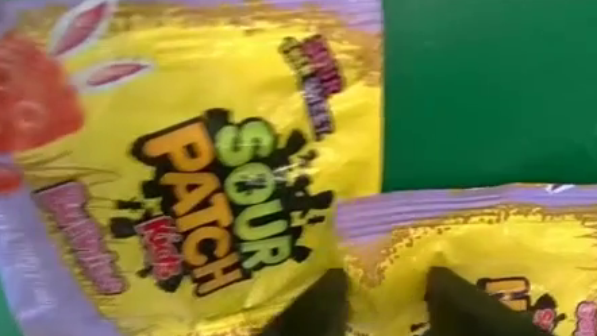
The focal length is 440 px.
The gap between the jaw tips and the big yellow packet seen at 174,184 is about 2 inches.
